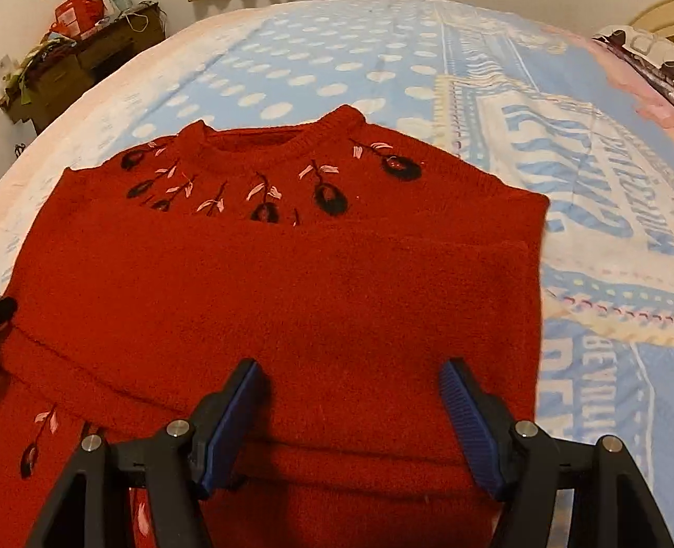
**How do the surface at <248, 364> and the surface at <246, 80> compare, which is closer to the camera?**
surface at <248, 364>

**Locate the red knit sweater and estimate the distance from the camera (cm).**
<293, 296>, 13 cm

**Could you estimate how far the surface at <362, 89> is from the camera, in cm? Leave out the unit.**
28

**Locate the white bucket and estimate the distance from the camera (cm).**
not visible

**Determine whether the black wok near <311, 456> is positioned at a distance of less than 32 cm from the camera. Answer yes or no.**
no black wok in this image

